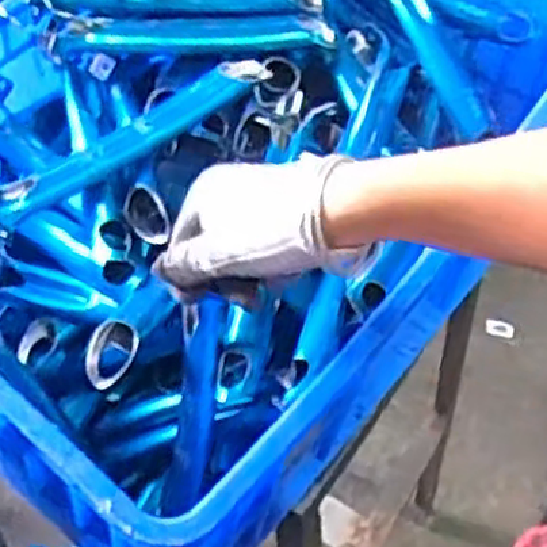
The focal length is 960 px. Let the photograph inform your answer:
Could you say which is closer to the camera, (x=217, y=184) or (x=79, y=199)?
(x=217, y=184)

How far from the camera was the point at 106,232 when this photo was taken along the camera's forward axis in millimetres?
613

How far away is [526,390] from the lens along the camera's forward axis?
1.512m

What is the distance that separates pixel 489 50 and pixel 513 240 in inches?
14.07

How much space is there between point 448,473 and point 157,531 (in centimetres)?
97.2

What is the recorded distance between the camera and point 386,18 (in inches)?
29.50

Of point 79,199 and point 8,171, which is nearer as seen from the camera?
point 79,199

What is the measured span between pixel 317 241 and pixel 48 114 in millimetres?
337

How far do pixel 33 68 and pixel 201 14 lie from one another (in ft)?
0.429

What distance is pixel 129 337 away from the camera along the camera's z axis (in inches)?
22.59

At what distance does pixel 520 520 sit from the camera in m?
1.391

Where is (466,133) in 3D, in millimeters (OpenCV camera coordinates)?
(139, -102, 704)

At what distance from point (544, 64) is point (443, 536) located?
2.528 ft

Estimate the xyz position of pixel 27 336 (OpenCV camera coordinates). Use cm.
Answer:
(-16.6, 4.3, 63.9)

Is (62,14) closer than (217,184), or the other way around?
(217,184)

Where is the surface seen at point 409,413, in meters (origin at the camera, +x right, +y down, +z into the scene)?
(0.200, 0.207, 1.452)

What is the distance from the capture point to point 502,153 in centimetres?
44.3

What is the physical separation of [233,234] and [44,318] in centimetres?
20.7

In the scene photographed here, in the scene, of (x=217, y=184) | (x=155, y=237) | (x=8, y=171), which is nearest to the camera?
(x=217, y=184)

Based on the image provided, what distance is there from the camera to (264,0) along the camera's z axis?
695mm

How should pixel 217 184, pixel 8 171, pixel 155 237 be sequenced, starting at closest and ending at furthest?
1. pixel 217 184
2. pixel 155 237
3. pixel 8 171

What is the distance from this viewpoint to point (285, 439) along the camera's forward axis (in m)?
0.501

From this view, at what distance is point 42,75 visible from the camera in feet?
2.291
